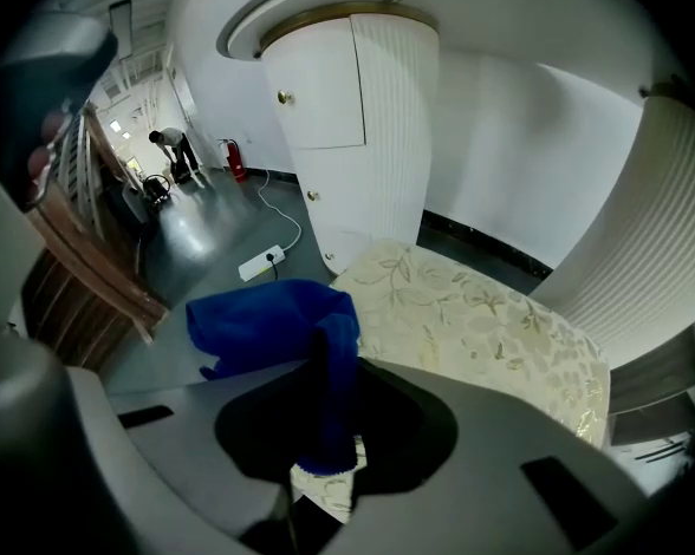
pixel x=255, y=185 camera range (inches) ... 56
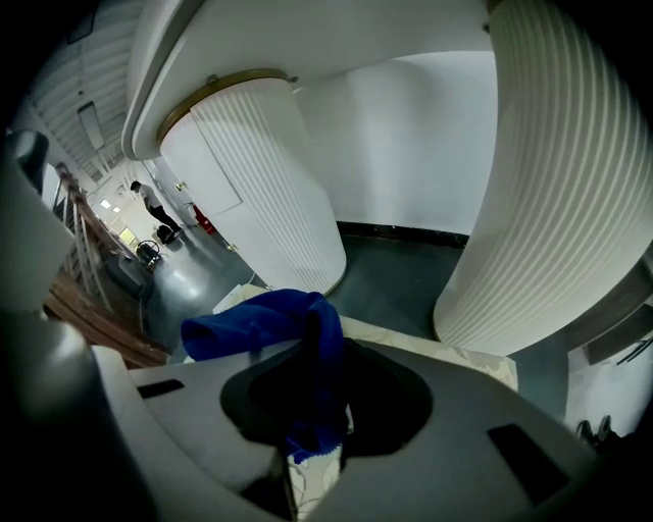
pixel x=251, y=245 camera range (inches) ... 16
